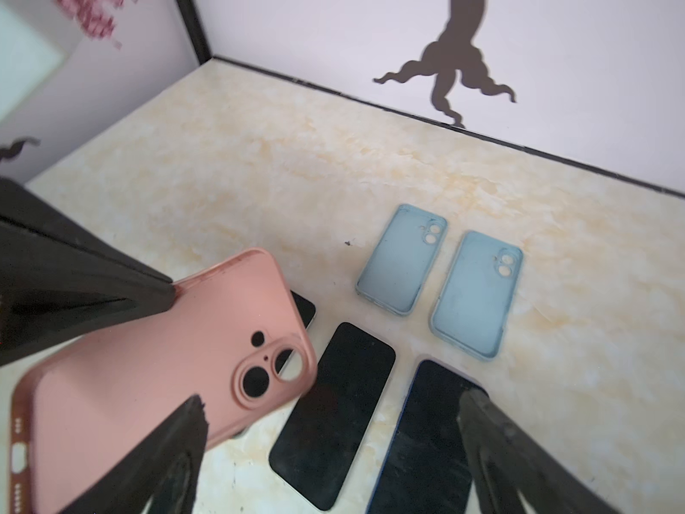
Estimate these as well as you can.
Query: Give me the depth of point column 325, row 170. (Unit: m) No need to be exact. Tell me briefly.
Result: 0.47 m, roughly.
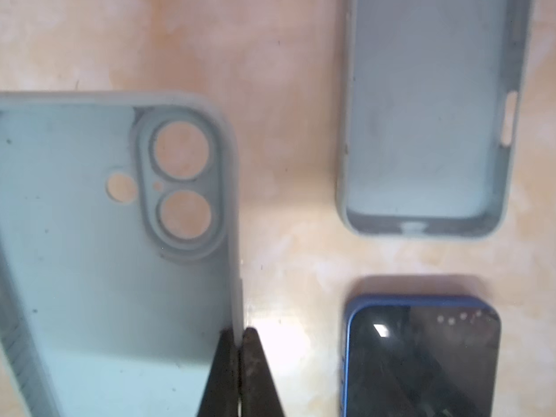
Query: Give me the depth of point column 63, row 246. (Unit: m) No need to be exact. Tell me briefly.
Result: 0.08 m, roughly.
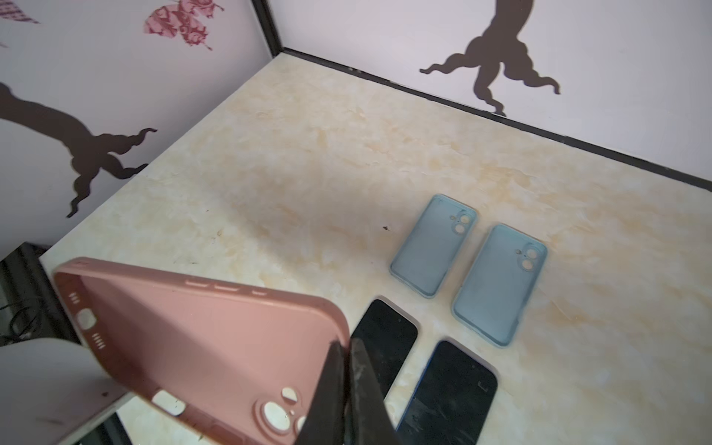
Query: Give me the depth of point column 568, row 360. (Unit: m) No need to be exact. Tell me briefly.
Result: 0.29 m, roughly.
